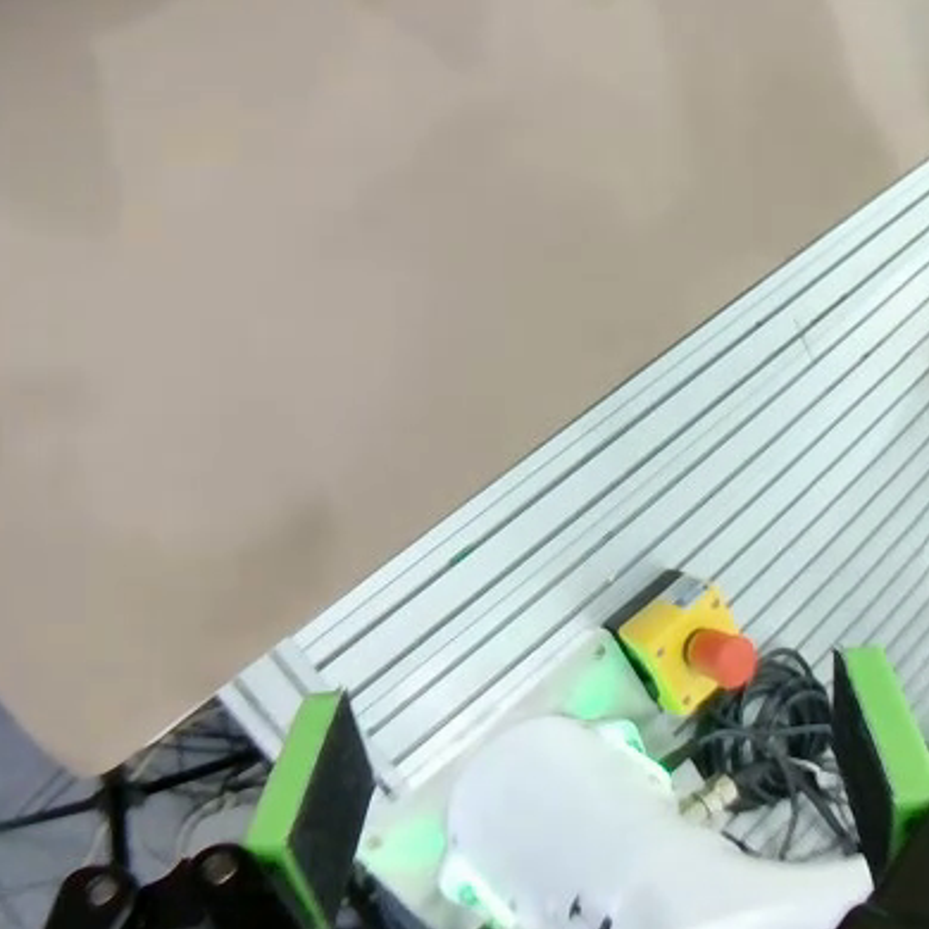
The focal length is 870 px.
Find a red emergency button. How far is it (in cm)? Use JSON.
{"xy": [720, 658], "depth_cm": 57.6}
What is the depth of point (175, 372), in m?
0.346
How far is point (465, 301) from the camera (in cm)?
41.4
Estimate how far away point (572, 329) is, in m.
0.447
